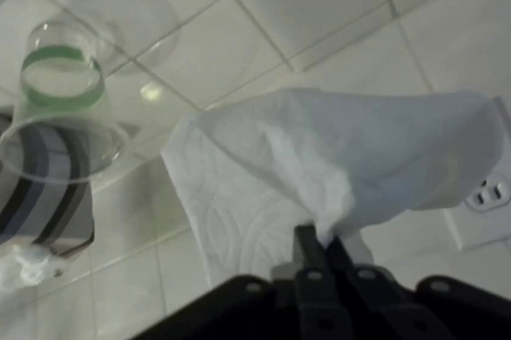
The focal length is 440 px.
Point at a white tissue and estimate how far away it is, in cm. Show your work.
Location: (296, 157)
Edge pixels: (313, 89), (364, 226)
Size in pixels = √((364 - 313)² + (226 - 89)²) = 146 px
Physical size ≈ 5.6 cm
Depth = focal length · physical size / size in pixels = 440 · 5.6 / 146 = 16.9 cm
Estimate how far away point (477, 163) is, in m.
0.170
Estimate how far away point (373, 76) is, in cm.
47.1
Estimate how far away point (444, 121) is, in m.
0.162
